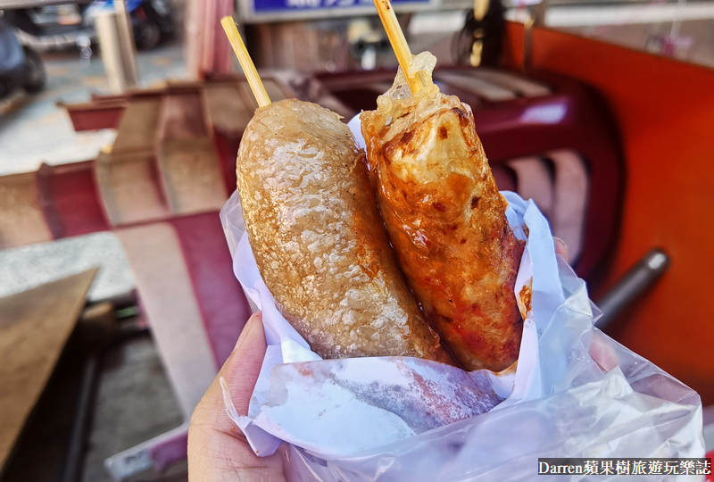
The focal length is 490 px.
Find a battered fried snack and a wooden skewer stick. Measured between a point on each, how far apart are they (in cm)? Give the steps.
Battered fried snack: pixel (447, 220), depth ≈ 19.7 cm
Wooden skewer stick: pixel (245, 62), depth ≈ 21.3 cm
Gap in the image plane ≈ 10.9 cm
Depth gap = 21.3 − 19.7 = 1.6 cm
Total distance = √(gap in the image plane² + depth gap²) = √(10.9² + 1.6²) = 11.0 cm
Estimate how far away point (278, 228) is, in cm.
20.6
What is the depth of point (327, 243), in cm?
20.7
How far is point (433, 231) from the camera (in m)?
0.201
